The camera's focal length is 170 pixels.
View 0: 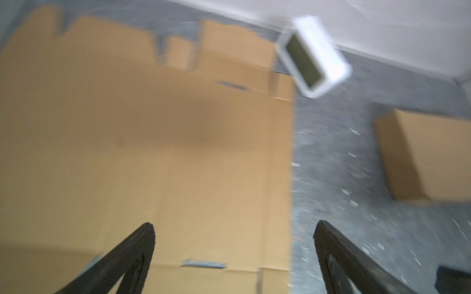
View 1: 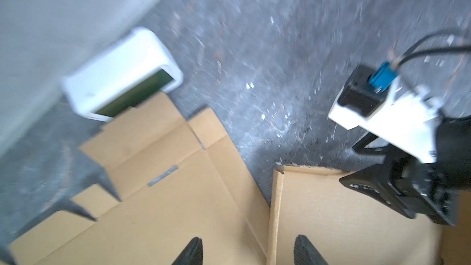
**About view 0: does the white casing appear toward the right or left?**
right

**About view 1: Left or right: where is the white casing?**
left

